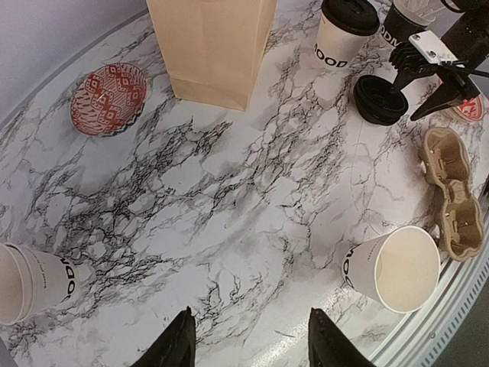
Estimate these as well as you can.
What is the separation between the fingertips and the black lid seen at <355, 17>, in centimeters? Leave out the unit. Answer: 36.6
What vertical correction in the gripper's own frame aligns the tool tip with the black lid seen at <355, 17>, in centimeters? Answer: 18.3 up
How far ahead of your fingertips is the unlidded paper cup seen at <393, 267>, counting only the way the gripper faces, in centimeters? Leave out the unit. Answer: 15.5
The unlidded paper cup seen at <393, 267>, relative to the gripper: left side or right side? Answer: right
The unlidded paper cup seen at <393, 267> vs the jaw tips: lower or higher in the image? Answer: higher
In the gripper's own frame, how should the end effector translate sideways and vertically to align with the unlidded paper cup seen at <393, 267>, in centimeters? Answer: 18.3 right and 12.4 down
